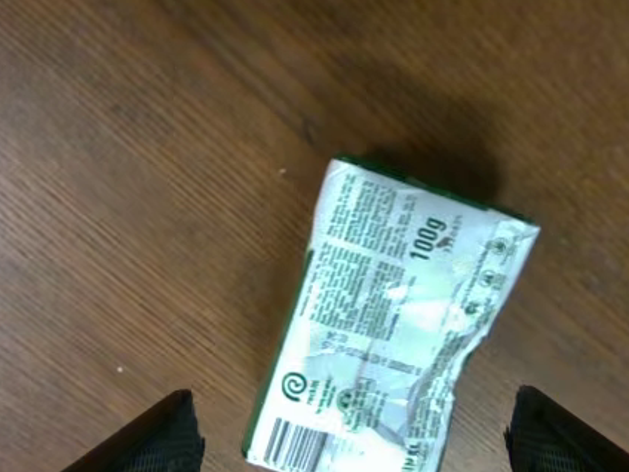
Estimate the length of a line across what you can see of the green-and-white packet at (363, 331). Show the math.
Real size ≈ 4.6 cm
Opposite edges: (294, 309), (463, 365)
Apparent size = √((463 - 294)² + (365 - 309)²) = 178 px
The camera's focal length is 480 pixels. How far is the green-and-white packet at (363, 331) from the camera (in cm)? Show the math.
Distance from the camera = focal length · real size / apparent size = 480 · 4.6 / 178 = 12.4 cm
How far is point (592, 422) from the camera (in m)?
0.17
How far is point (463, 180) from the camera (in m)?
0.15
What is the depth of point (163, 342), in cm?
15.2
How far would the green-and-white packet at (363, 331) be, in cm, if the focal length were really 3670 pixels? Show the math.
Distance from the camera = focal length · real size / apparent size = 3670 · 4.6 / 178 = 94.8 cm
